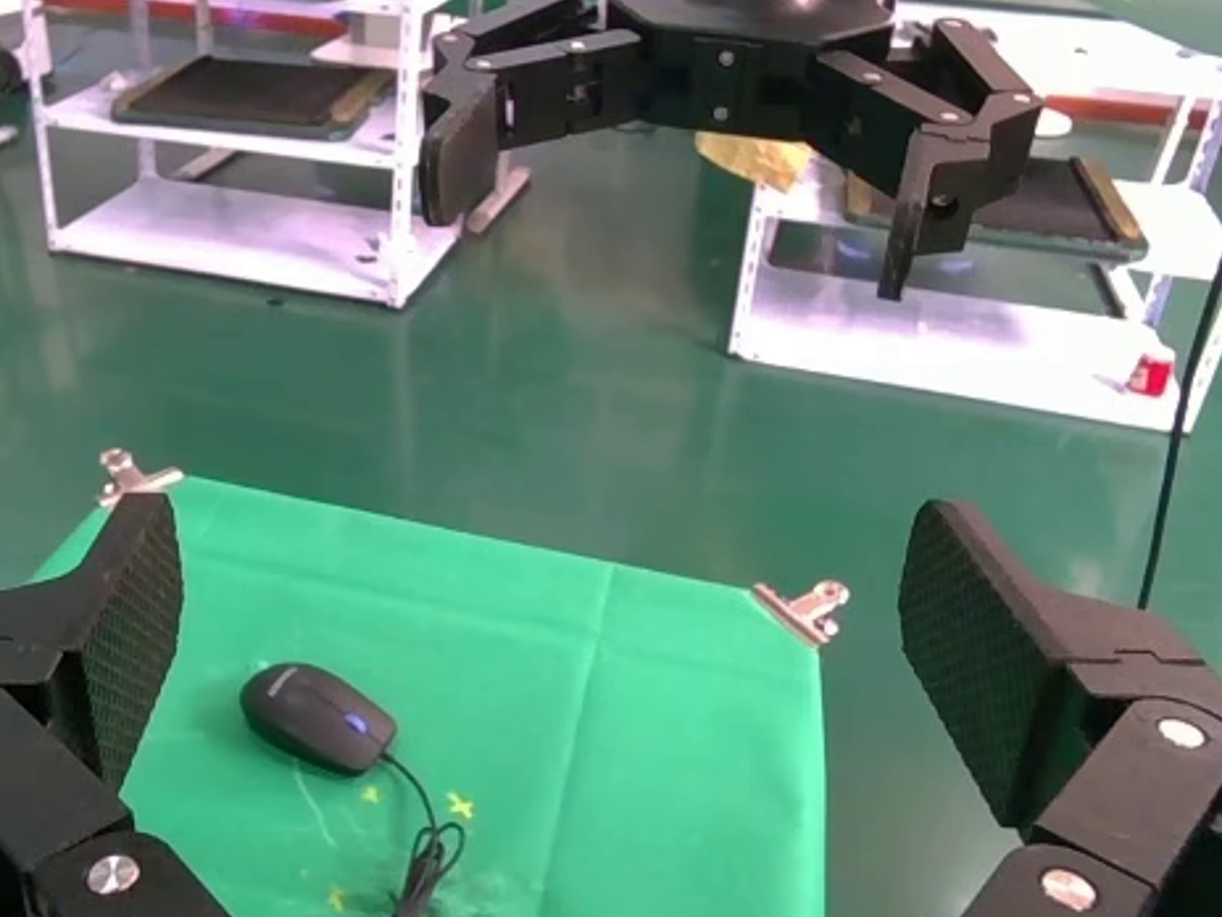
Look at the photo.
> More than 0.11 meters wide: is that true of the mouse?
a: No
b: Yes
a
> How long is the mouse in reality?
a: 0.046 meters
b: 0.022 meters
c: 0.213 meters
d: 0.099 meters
d
